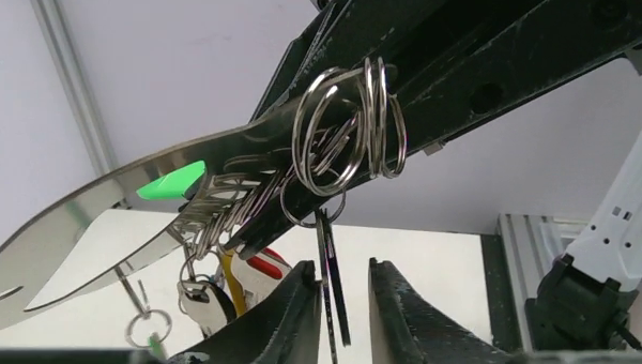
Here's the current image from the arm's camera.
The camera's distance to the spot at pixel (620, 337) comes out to 17.3 inches.
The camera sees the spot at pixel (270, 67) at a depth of 28.0 inches.
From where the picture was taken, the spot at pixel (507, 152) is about 28.3 inches away.
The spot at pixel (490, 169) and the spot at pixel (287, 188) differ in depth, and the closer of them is the spot at pixel (287, 188).
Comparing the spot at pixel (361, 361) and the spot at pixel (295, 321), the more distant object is the spot at pixel (361, 361).
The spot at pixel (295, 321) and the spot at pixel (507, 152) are 27.6 inches apart.
